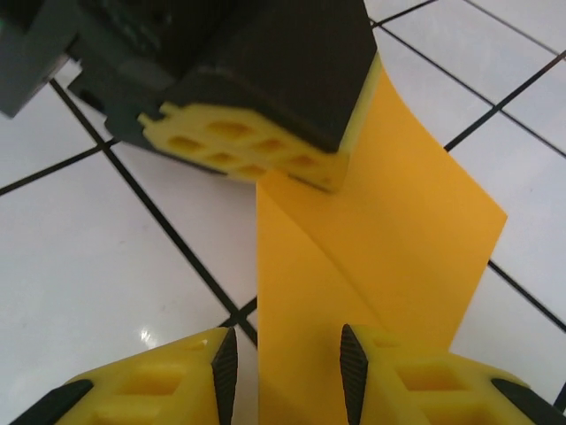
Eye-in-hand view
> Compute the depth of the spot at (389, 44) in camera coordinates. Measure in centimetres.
That's 23.4 centimetres.
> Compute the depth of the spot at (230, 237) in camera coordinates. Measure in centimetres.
That's 14.4 centimetres.
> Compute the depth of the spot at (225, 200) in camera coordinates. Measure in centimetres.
That's 15.2 centimetres.
